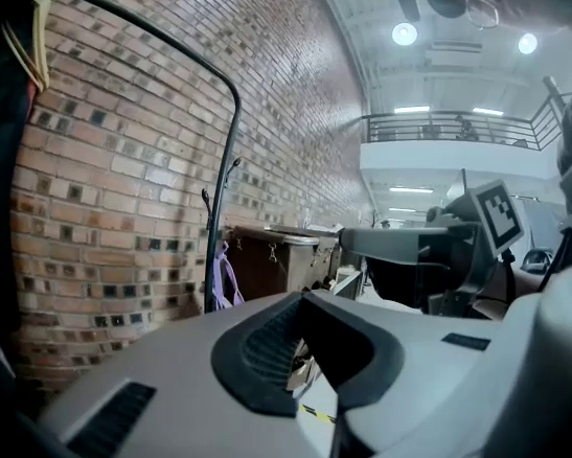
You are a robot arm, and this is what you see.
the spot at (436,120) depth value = 236.7 centimetres
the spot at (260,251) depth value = 59.0 centimetres
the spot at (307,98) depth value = 116.2 centimetres
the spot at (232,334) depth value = 6.9 centimetres
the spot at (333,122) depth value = 169.2 centimetres
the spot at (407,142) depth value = 268.1 centimetres
